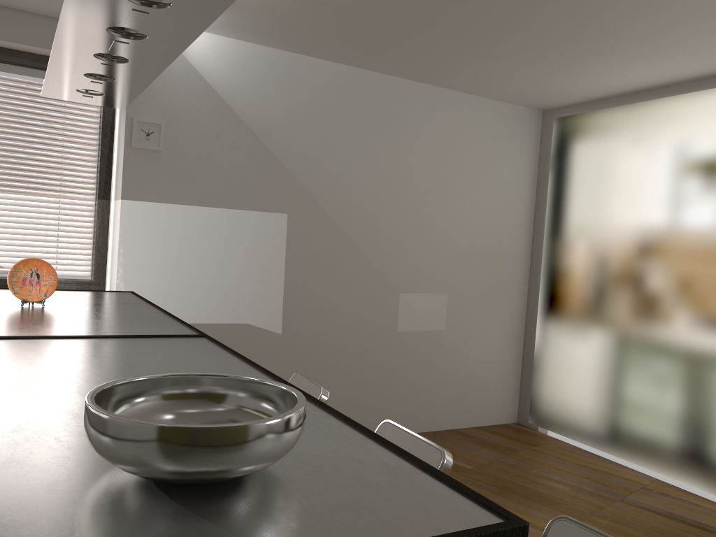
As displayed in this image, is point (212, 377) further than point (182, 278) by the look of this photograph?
No

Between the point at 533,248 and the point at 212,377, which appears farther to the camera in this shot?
the point at 533,248

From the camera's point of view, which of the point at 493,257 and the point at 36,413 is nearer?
the point at 36,413

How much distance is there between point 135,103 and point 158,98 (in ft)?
0.47

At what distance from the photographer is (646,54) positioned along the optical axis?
3780 millimetres

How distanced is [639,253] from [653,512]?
1.77m

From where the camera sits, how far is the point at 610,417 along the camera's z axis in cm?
465

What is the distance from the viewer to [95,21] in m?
1.57

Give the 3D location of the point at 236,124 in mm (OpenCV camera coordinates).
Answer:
(-800, -948, 4089)

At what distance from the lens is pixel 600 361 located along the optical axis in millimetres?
4746

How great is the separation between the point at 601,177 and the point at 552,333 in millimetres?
1330

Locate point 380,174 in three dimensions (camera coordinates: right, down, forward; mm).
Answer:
(165, -705, 4651)

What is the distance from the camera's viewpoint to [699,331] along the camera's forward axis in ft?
13.4

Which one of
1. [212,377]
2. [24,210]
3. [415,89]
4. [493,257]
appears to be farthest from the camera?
[493,257]

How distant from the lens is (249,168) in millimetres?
4154

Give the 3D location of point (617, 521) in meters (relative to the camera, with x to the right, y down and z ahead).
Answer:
(1.48, 1.45, 3.54)

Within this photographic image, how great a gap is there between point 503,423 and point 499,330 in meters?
0.83

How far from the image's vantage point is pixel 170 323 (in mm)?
2305

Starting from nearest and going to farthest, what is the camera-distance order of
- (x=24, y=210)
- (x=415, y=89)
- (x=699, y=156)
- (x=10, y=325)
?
(x=10, y=325)
(x=24, y=210)
(x=699, y=156)
(x=415, y=89)

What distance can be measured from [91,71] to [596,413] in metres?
4.21

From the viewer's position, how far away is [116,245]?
385 centimetres

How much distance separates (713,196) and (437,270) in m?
1.98

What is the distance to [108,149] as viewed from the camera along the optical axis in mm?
3968
